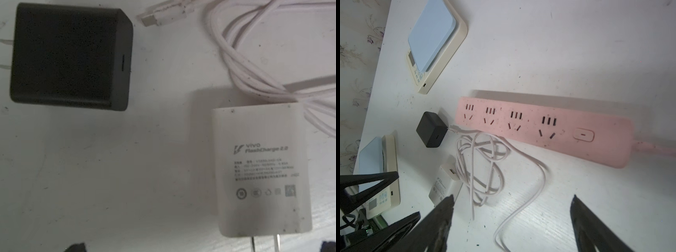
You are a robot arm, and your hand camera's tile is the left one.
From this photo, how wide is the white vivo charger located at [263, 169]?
4.5 centimeters
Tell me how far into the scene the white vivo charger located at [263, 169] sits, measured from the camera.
12.9 centimeters
